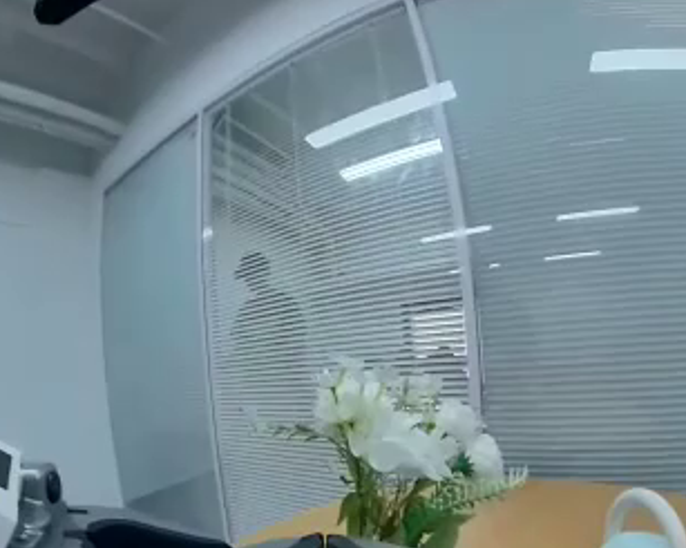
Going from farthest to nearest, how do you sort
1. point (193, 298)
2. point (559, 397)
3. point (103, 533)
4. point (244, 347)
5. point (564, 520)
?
point (193, 298) > point (244, 347) > point (559, 397) > point (564, 520) > point (103, 533)

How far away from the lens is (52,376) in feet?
5.249

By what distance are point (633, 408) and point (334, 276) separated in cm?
94.1

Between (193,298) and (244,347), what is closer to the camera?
(244,347)

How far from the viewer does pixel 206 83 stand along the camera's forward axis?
1686 mm

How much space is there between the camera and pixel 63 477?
1.437m

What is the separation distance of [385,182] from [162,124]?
4.860 ft

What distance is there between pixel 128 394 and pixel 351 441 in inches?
77.85

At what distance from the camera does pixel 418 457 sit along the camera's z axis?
0.609 feet

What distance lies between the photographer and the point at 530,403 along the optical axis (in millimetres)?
775

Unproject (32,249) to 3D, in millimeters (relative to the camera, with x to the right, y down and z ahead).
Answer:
(-1923, -285, 1726)

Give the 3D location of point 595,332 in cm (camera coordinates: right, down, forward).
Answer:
(63.5, 11.0, 74.0)

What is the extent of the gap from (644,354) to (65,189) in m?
3.062

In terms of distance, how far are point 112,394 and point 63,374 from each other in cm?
34.1

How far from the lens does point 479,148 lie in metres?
0.978

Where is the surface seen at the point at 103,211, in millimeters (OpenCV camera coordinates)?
(-1590, -506, 2072)

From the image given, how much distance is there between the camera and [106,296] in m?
1.908

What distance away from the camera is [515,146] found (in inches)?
36.56

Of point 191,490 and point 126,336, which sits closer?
point 191,490

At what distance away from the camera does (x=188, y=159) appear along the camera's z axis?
164.9 centimetres

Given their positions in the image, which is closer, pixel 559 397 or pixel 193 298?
pixel 559 397

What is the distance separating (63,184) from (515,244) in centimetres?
267.7

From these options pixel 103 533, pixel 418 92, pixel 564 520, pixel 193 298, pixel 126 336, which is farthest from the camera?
pixel 126 336
